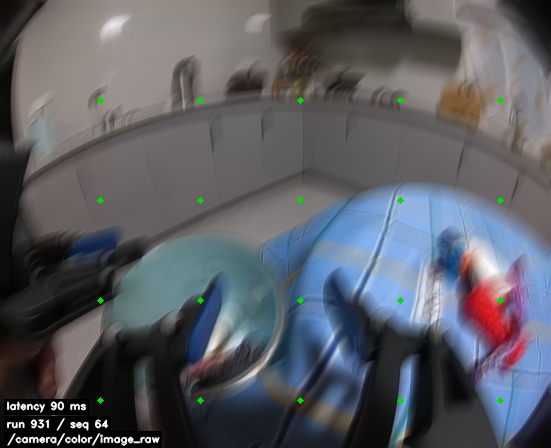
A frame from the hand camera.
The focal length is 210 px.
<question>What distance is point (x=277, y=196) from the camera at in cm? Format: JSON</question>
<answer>{"estimate_cm": 167.4}</answer>
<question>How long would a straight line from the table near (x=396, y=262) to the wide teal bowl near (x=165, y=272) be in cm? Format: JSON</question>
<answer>{"estimate_cm": 31.3}</answer>
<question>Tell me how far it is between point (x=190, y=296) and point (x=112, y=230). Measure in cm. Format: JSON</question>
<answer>{"estimate_cm": 96.0}</answer>
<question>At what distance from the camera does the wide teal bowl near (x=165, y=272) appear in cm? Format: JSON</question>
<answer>{"estimate_cm": 28.8}</answer>
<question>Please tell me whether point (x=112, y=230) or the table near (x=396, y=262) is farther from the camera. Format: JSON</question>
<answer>{"estimate": "point (x=112, y=230)"}</answer>
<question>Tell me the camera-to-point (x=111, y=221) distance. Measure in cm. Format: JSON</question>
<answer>{"estimate_cm": 91.0}</answer>
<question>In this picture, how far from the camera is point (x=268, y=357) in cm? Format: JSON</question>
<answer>{"estimate_cm": 15.2}</answer>
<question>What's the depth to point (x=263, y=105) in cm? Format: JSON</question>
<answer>{"estimate_cm": 127.2}</answer>
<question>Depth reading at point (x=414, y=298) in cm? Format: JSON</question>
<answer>{"estimate_cm": 16.9}</answer>
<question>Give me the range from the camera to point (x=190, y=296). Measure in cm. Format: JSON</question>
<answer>{"estimate_cm": 32.7}</answer>
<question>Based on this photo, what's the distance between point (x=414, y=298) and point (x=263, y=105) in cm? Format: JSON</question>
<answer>{"estimate_cm": 142.9}</answer>
